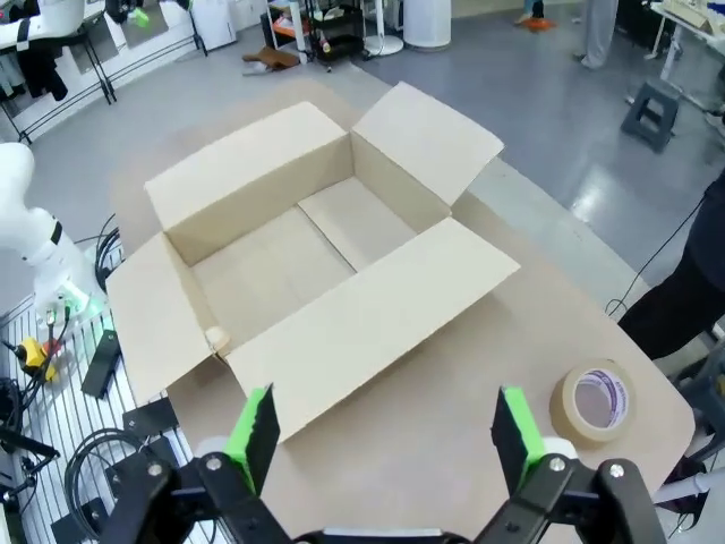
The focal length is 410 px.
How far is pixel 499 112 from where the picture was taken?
232.6 cm

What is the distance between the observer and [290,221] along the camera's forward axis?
27.12 inches

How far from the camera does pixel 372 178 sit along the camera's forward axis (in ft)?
2.244

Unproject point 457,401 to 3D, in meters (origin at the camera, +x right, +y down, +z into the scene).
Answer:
(0.120, 0.151, 0.491)

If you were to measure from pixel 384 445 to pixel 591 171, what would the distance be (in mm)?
2153

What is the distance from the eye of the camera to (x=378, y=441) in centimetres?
47.1

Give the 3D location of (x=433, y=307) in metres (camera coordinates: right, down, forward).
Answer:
(0.078, 0.027, 0.442)

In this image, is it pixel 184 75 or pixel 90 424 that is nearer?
pixel 90 424

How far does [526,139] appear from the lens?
7.072ft

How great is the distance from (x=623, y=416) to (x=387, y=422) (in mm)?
301

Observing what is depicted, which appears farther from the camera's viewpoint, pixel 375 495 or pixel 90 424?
pixel 90 424

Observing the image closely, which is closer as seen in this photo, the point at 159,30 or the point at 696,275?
the point at 696,275

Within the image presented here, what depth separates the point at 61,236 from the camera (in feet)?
2.300

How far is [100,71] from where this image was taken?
9.437ft

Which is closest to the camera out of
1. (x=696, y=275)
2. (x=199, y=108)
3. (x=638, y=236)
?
(x=696, y=275)

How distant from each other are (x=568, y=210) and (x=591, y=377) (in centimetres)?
162.6

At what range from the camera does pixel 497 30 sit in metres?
3.163

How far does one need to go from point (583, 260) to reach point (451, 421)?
1506 millimetres

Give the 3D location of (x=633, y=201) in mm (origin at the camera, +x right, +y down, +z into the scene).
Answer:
(1495, -451, 1853)

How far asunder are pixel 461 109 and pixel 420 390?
2.291m

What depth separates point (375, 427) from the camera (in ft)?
1.583

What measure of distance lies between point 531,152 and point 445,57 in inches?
50.65

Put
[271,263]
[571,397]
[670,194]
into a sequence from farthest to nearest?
1. [670,194]
2. [271,263]
3. [571,397]
